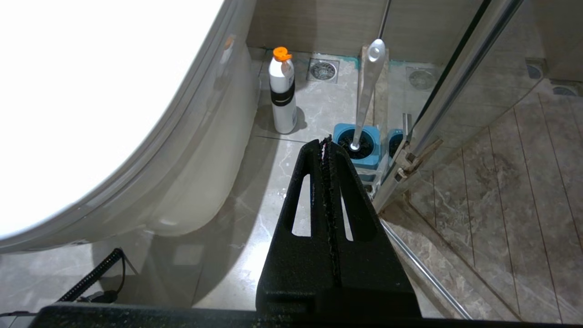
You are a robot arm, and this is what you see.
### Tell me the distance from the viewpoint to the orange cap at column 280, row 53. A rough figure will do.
60 centimetres

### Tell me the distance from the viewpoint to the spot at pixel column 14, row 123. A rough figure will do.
36 centimetres

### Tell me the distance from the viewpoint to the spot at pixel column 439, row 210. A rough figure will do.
69 centimetres

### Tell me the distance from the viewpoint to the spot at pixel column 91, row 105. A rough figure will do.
36 centimetres

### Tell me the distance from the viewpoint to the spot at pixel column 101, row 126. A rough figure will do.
35 centimetres

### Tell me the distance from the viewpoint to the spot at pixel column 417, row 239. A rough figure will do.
64 centimetres

